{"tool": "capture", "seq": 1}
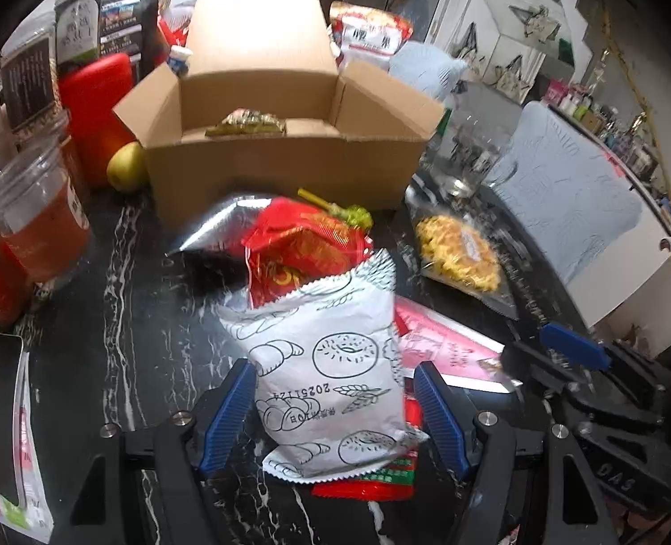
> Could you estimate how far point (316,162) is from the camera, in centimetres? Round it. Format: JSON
{"answer_cm": 19}
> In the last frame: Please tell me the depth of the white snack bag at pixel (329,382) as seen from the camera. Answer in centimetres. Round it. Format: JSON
{"answer_cm": 11}
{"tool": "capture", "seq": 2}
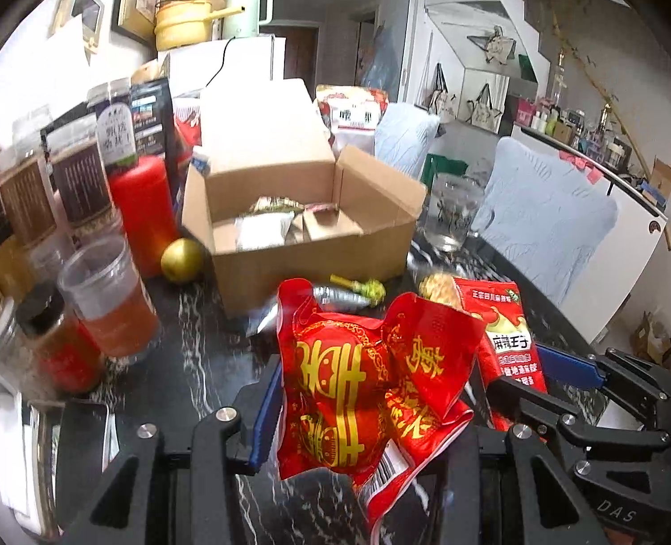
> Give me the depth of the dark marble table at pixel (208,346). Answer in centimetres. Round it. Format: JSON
{"answer_cm": 25}
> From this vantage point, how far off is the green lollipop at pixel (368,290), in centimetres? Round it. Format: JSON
{"answer_cm": 30}
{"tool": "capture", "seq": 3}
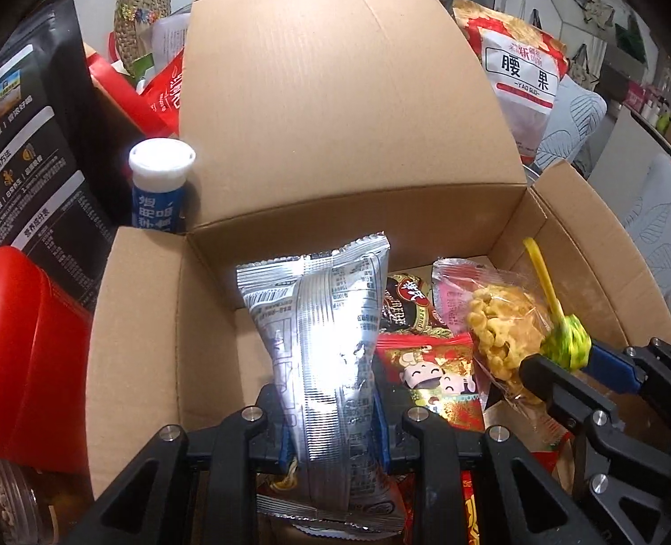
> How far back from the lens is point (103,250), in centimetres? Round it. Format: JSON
{"answer_cm": 13}
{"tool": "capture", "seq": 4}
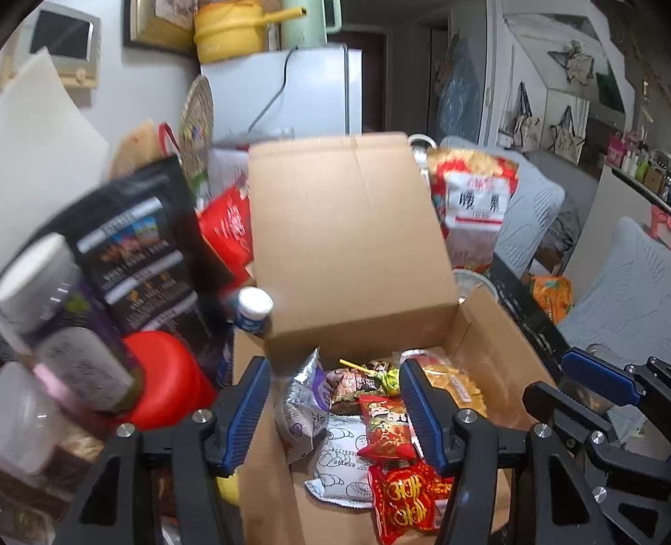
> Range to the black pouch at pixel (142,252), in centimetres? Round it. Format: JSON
{"answer_cm": 20}
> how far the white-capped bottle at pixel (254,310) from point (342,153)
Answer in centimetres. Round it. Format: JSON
{"answer_cm": 24}
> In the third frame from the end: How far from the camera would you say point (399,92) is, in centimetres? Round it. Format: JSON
{"answer_cm": 174}
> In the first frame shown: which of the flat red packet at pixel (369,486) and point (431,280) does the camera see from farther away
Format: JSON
{"answer": "point (431,280)"}
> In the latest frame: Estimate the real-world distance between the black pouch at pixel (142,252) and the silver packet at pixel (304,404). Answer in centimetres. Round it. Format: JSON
{"answer_cm": 20}
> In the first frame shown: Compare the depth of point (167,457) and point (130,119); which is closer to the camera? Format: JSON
{"answer": "point (167,457)"}
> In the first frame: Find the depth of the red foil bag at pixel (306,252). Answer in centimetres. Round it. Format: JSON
{"answer_cm": 15}
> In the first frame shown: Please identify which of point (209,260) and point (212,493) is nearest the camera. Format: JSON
{"answer": "point (212,493)"}
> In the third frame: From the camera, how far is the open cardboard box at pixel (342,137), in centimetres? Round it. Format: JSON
{"answer_cm": 14}
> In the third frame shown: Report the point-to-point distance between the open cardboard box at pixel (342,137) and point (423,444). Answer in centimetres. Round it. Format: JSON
{"answer_cm": 15}
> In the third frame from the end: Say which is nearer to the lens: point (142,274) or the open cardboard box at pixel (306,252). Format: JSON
{"answer": "open cardboard box at pixel (306,252)"}
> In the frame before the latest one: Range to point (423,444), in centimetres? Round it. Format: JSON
{"answer_cm": 6}
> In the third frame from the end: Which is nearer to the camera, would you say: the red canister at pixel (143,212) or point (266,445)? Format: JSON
{"answer": "point (266,445)"}
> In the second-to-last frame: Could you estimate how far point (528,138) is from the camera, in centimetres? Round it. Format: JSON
{"answer_cm": 24}
